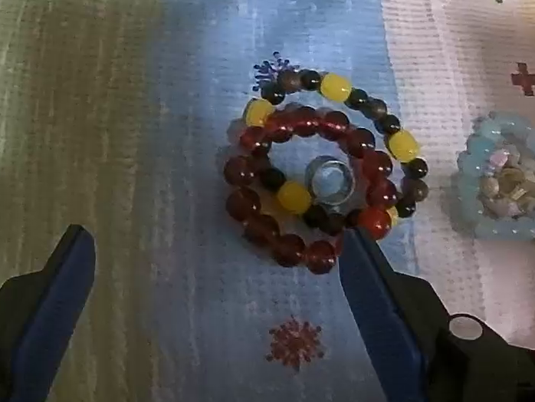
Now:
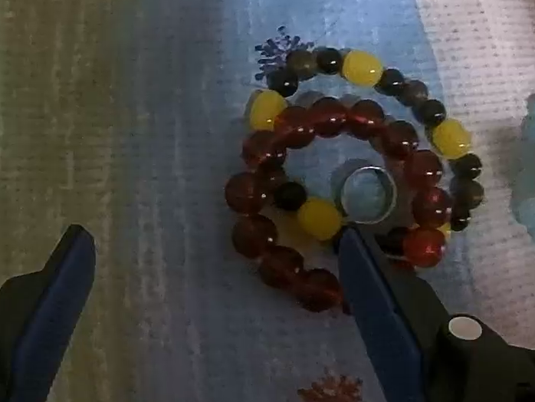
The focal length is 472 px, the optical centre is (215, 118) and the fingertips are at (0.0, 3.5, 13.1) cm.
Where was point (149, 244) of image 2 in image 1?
[163, 204]
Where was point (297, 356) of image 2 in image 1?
[270, 302]
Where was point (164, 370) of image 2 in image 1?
[166, 302]
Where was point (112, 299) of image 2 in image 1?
[131, 242]
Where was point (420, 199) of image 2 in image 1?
[372, 188]
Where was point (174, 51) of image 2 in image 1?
[191, 63]
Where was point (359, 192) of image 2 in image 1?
[326, 180]
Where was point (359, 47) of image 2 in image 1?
[335, 71]
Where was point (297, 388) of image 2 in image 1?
[269, 328]
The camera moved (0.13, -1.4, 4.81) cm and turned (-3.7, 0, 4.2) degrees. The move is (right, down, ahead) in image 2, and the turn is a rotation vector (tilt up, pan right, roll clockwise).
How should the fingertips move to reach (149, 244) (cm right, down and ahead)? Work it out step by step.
Same point in image 1: (163, 204)
Lens distortion: small
Without the rotation = (163, 204) rotated by (3.7, 0, -4.2) degrees = (169, 176)
Disparity in y = 176 - 244 = -68 px
Pixels from centre = 176 - 118 = 58 px
Depth = (focal length · move down - pixels from centre · move ahead) / disparity = (472 · (-1.4) - 58 · 4.81) / (-68) = (-660.8 - 278.98) / (-68) = -939.78 / (-68) = 13.8 cm
Right of the camera = (x - centre x) · depth / focal length = (149 - 215) · 13.8 / 472 = -1.9 cm
Down from the camera = (y - centre y) · depth / focal length = (244 - 118) · 13.8 / 472 = 3.7 cm
Offset = (right, down, depth) - fingertips = (-1.9, 3.7, 13.8) - (0.0, 3.5, 13.1) = (-1.9, 0.2, 0.7) cm
Would the fingertips close on that exact spot? maybe
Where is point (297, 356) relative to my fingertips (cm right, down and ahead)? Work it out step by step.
Same point in image 1: (270, 302)
Lens distortion: too large to triangulate
Depth by eye ≈ 12.8 cm
Right of the camera ≈ 2.5 cm
Down from the camera ≈ 7.2 cm
Offset = (right, down, depth) - fingertips = (2.5, 7.2, 12.8) - (0.0, 3.5, 13.1) = (2.5, 3.7, -0.3) cm
Would the fingertips close on that exact spot? no
